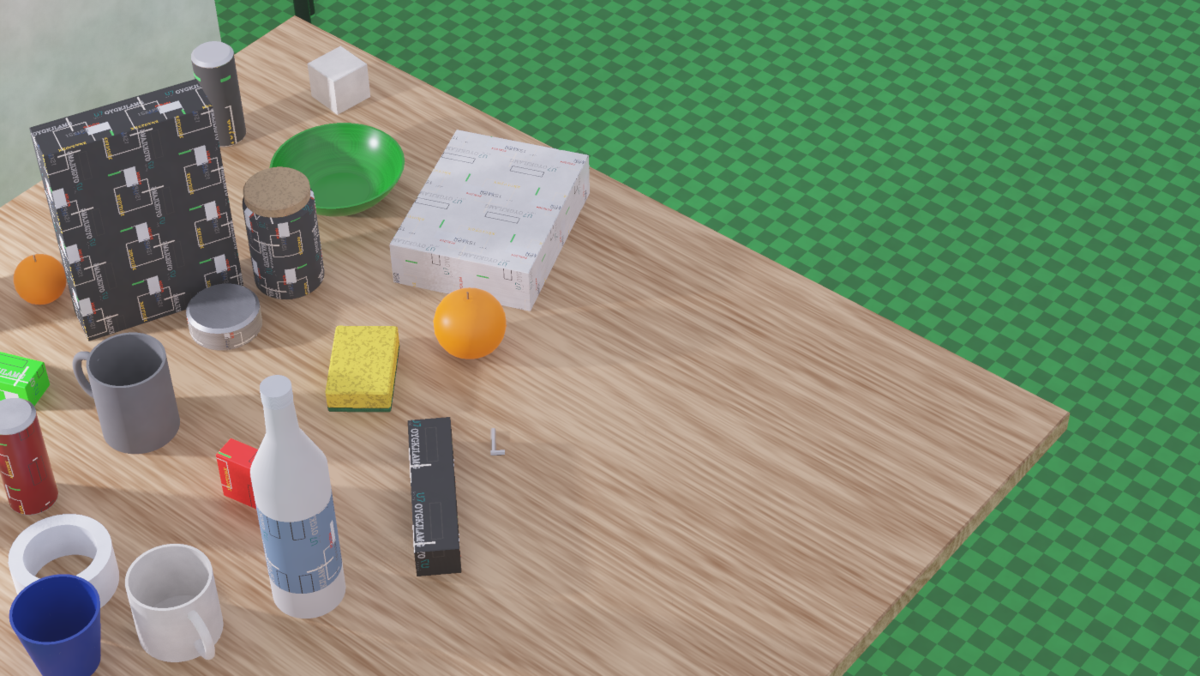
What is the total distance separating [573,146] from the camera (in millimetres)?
4140

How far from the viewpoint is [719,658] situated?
87.36 inches

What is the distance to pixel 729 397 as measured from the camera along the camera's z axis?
248.4cm

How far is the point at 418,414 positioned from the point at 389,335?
10.7cm

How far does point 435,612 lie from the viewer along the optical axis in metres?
2.27

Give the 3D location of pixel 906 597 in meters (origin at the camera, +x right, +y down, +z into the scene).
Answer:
(0.319, 0.270, 2.289)

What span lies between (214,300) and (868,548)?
81.5 centimetres

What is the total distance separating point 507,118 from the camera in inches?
165.47

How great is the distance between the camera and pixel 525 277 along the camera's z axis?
255.4 cm

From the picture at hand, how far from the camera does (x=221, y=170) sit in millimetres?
2494

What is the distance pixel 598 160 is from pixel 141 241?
5.573 feet

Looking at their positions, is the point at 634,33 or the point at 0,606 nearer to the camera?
the point at 0,606

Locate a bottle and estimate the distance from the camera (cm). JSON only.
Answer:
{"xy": [296, 510], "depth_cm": 215.0}

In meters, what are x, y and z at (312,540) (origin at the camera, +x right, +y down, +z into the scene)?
(-0.286, 0.202, 2.187)

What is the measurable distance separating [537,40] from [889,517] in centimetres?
221.9

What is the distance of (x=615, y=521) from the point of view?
92.65 inches

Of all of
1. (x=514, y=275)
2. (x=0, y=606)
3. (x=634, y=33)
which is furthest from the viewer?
(x=634, y=33)

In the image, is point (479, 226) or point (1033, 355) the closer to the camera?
point (479, 226)
